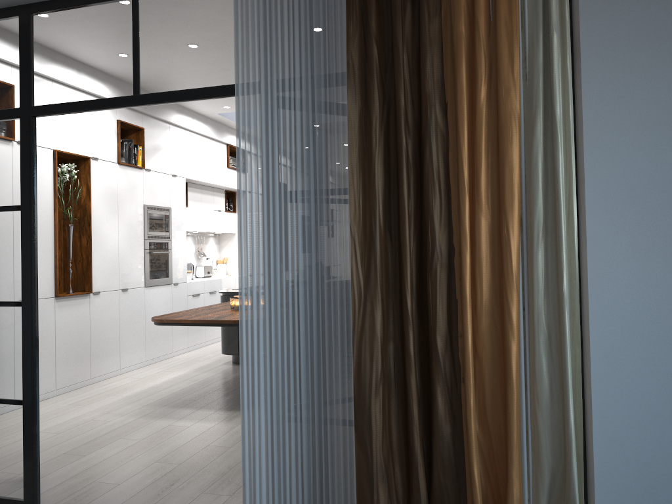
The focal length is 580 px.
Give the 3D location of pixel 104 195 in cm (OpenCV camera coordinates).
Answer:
(-254, -46, 638)

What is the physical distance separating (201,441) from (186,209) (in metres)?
4.83

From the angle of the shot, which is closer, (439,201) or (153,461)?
(439,201)

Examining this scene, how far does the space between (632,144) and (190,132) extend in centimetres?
694

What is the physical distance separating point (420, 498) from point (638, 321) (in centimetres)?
101

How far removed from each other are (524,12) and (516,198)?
0.70 m

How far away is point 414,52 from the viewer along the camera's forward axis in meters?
2.25

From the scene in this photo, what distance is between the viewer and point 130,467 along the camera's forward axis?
369cm

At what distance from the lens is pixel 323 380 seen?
2.34 meters

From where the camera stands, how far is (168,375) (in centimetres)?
648

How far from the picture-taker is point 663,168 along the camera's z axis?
207 centimetres

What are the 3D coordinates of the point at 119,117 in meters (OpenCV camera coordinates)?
(-2.48, -1.37, 6.68)

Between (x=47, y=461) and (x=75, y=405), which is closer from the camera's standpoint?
(x=47, y=461)

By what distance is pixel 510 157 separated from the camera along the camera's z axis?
2097 millimetres

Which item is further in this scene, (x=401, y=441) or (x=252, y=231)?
(x=252, y=231)

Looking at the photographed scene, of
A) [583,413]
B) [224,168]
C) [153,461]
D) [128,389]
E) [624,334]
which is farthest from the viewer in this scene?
[224,168]

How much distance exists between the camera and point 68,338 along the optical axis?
5798 millimetres

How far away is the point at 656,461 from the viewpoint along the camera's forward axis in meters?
2.06

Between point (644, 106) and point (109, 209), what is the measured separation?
5.67 metres

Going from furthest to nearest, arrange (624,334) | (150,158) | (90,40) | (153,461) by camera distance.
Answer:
(150,158) → (153,461) → (90,40) → (624,334)

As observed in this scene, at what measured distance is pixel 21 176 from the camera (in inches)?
122

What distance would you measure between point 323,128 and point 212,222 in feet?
23.2

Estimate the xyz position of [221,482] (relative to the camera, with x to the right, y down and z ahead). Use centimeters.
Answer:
(-67, 144, 341)
